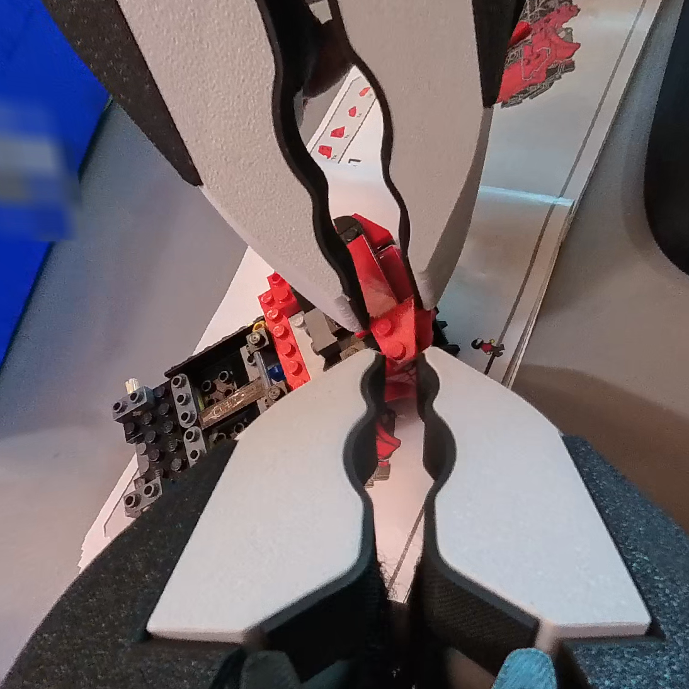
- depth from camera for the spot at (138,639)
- roughly 6 cm
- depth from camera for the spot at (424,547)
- roughly 7 cm
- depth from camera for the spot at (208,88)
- roughly 11 cm
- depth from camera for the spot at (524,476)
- roughly 8 cm
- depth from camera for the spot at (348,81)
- roughly 26 cm
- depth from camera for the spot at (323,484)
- roughly 8 cm
